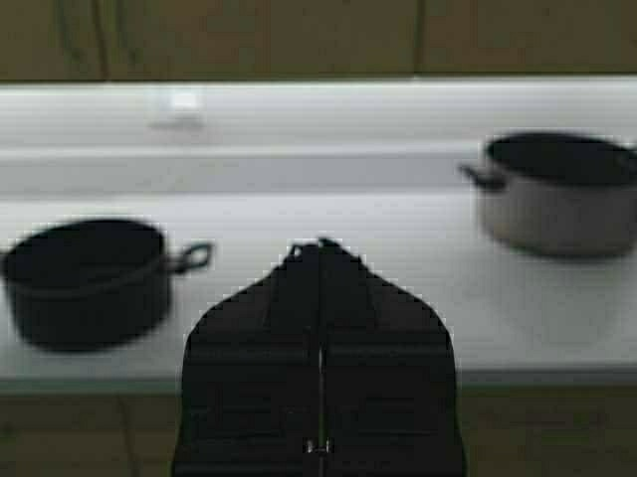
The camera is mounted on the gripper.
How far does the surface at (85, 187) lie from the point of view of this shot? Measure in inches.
It's about 46.0 inches away.
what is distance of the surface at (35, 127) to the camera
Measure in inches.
Somewhere near 44.4 inches.
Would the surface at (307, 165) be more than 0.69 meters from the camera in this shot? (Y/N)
Y
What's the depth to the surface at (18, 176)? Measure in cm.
I'd estimate 116.4 centimeters.
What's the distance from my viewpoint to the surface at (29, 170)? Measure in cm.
115.8 centimeters.
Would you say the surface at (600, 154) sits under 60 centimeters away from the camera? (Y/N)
N
